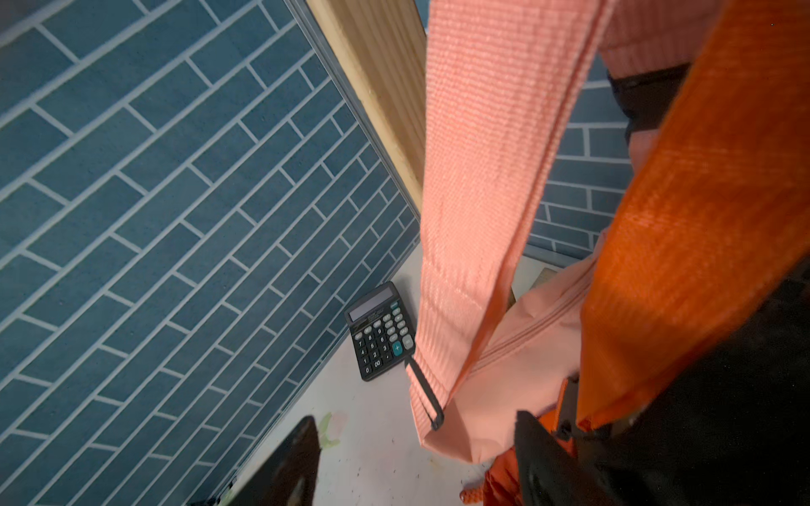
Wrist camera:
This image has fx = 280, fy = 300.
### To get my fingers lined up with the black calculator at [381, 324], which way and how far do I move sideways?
5.4 cm left.

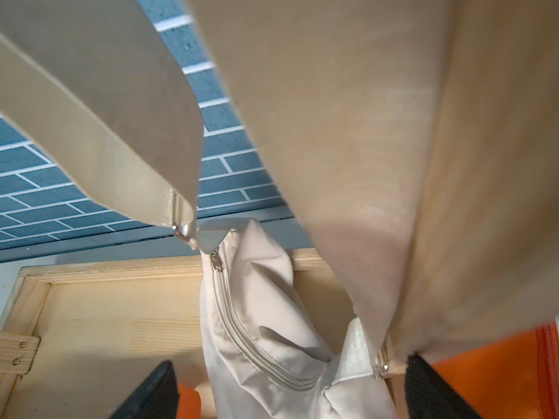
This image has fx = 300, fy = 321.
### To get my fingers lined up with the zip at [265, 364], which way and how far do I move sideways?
2.0 cm left.

